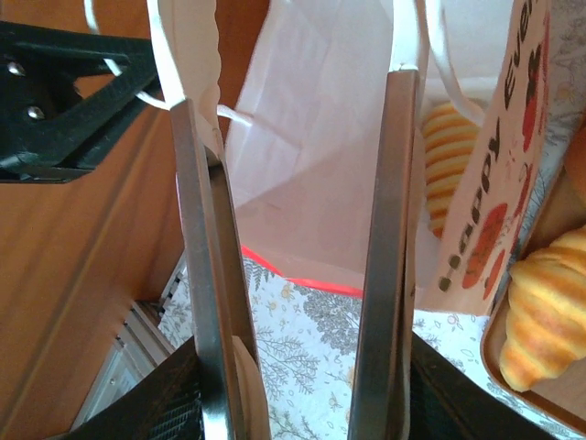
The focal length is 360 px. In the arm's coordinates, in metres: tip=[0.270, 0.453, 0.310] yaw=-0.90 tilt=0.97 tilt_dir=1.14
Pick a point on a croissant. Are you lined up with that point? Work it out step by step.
Croissant: at (546, 318)
Spot straight below the gripper: (301, 342)
Gap right in the image ≈ 0.055 m
Gap up in the image ≈ 0.021 m
Image right, in the arm's axes = (cos(yaw), sin(yaw)) = (cos(-0.90), sin(-0.90)) = (0.622, -0.783)
Image up, in the arm's axes = (-sin(yaw), cos(yaw)) = (0.783, 0.622)
Move = gap right · image right + gap up · image up = 0.055 · (0.622, -0.783) + 0.021 · (0.783, 0.622) = (0.051, -0.030) m
Goal = tip + move = (0.270, 0.453) + (0.051, -0.030) = (0.321, 0.423) m
Distance to move = √(0.051² + (-0.030)²) = 0.059 m
Lined up (within 0.02 m)? 0.059 ≥ 0.02, so no
